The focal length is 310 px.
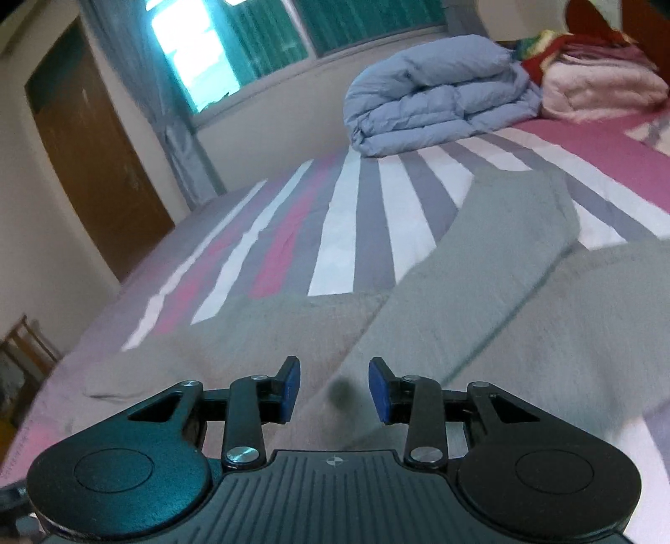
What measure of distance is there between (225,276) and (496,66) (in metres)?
0.79

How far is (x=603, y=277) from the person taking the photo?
0.20m

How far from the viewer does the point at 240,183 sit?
163.7 centimetres

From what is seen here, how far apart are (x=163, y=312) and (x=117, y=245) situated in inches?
71.89

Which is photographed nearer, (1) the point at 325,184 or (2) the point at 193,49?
(1) the point at 325,184

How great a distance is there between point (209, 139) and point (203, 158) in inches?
4.65

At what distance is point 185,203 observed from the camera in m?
1.68

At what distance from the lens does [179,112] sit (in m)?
1.34

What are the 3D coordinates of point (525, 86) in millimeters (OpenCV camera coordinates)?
(496, -542, 570)

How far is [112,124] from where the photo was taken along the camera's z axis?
1.33 metres

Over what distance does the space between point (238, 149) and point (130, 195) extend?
2.611 feet

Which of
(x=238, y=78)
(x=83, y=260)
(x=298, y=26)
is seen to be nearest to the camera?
(x=298, y=26)

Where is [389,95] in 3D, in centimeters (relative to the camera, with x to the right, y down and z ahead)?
(13.3, -49.3, 65.8)

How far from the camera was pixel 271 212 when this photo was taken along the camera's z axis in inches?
27.63

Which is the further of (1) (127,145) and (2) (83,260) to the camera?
(2) (83,260)

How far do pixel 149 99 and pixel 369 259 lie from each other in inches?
65.32

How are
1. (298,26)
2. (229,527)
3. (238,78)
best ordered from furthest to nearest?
(238,78), (298,26), (229,527)

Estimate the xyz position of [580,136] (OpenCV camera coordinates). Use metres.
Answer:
(0.516, -0.332, 0.444)

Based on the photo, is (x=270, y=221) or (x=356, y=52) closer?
(x=270, y=221)

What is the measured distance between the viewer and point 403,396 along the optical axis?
96mm

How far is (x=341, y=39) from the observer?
48.37 inches

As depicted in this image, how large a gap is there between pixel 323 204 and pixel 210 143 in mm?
1312

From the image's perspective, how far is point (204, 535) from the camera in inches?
1.37
